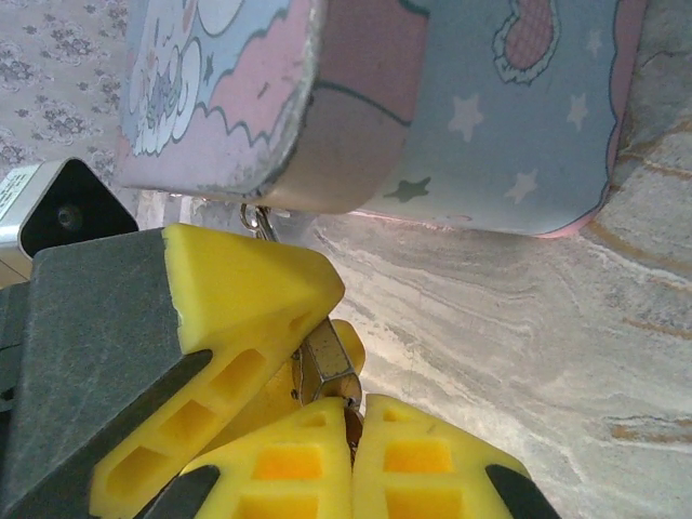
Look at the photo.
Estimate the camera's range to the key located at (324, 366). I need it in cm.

That's 9.0 cm.

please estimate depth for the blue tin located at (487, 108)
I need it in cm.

Estimated at 6.1 cm.

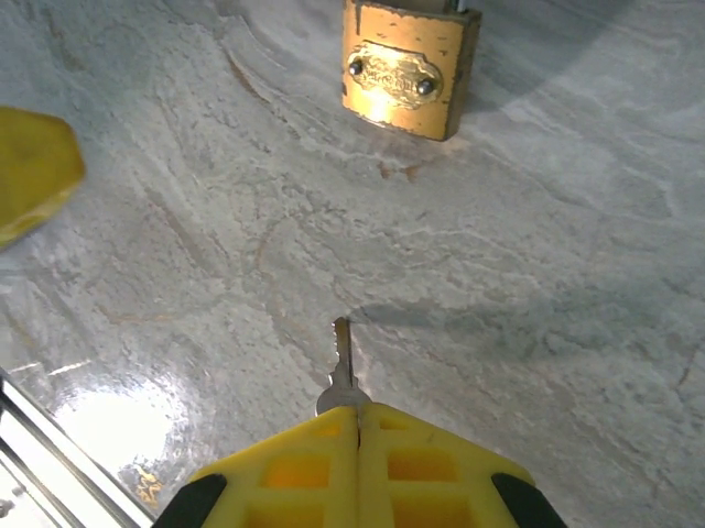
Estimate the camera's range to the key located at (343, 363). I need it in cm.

That's 12.1 cm.

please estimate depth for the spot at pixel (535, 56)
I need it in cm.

Estimated at 9.4 cm.

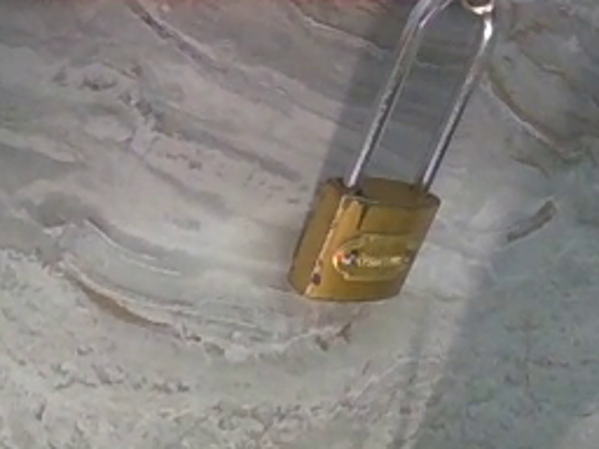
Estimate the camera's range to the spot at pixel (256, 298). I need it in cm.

That's 20.3 cm.

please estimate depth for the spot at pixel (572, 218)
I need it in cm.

Estimated at 28.2 cm.

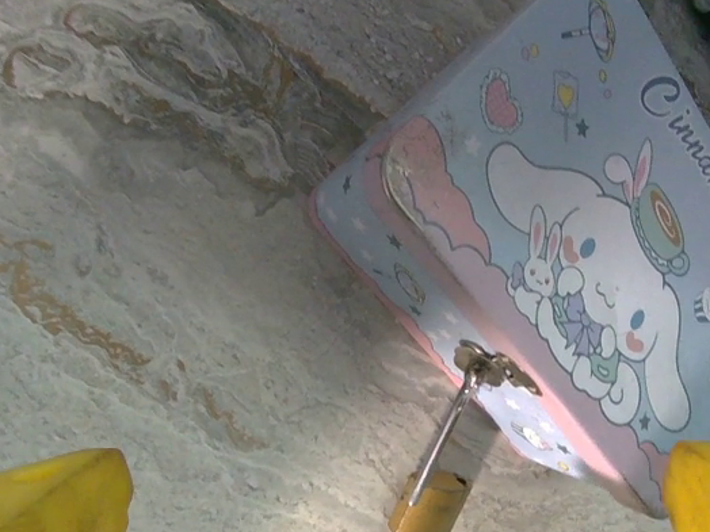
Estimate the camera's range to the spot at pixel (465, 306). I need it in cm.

That's 16.6 cm.

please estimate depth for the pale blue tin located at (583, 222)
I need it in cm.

Estimated at 17.5 cm.

